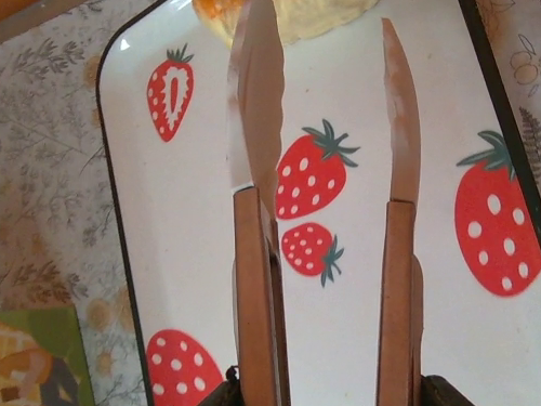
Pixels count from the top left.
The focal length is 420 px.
Query: The strawberry-print tray at column 502, row 331 would fall on which page of a book spread, right or left, if the image is printed mirrored?
Result: left
Query: To get the strawberry-print tray at column 502, row 331 out of the picture by the longest sideways route, do I slide it left or right?
Result: left
